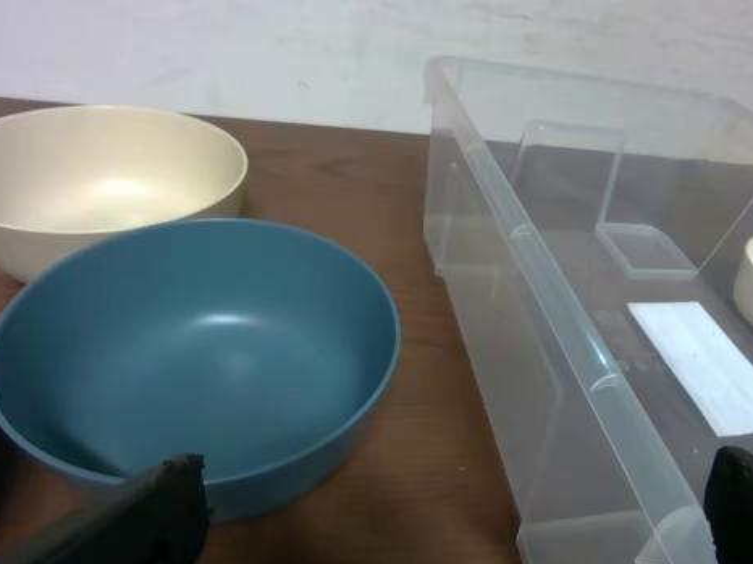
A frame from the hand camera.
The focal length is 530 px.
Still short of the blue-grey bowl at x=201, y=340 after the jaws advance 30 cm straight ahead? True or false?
False
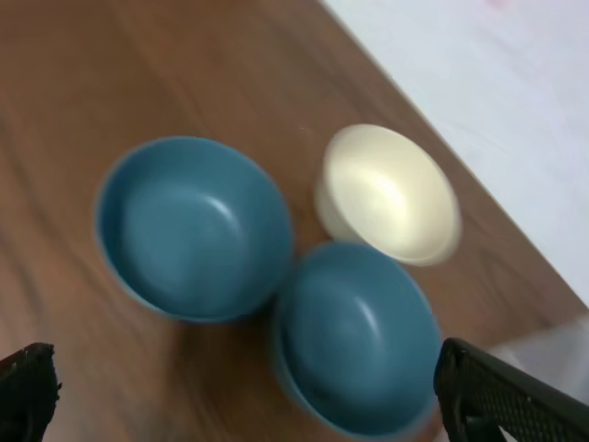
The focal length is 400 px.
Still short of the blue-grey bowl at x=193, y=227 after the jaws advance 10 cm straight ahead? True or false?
True
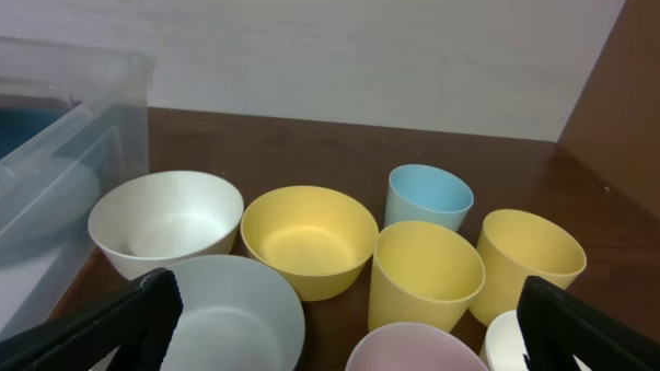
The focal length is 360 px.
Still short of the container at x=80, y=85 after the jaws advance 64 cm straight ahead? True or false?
False
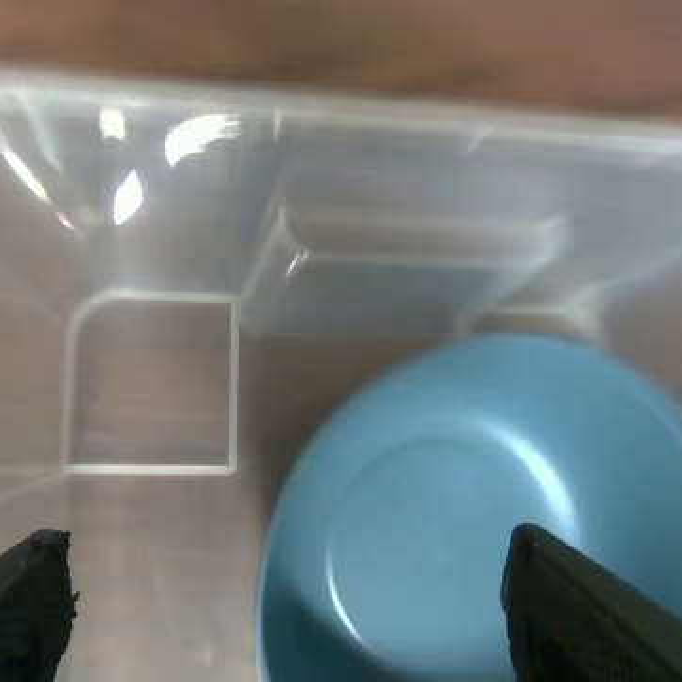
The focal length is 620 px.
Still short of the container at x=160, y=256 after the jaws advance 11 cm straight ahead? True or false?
True
